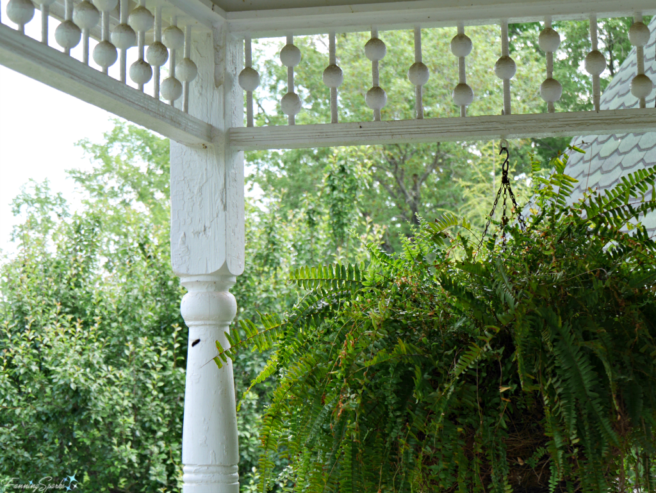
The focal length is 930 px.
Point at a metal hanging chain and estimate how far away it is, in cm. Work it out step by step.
Pixel: (504, 193)
Edges: (501, 244), (507, 142)
Span in the image = √((507 − 501)² + (244 − 142)²) = 102 px
Real span ≈ 23.0 cm
Distance from the camera = focal length × real span ÷ span in the image = 930 × 23.0 ÷ 102 = 209.7 cm
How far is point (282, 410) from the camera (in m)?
1.990
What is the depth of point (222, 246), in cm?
214.4
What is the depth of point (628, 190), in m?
1.975
